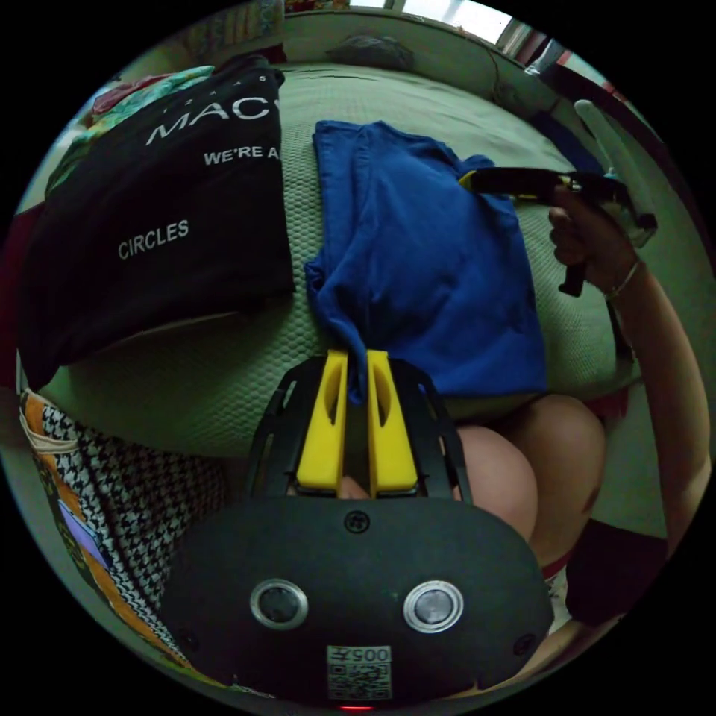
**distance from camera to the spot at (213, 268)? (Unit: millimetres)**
Roughly 153 millimetres from the viewpoint.

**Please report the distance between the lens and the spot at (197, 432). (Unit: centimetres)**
Its depth is about 22.4 centimetres.

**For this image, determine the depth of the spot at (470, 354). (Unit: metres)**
I'd estimate 0.247 metres.

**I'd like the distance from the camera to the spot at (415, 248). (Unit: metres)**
I'd estimate 0.221 metres.

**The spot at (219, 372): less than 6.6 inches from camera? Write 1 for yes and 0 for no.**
0

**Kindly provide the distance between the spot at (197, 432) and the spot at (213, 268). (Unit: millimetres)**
They're about 212 millimetres apart.

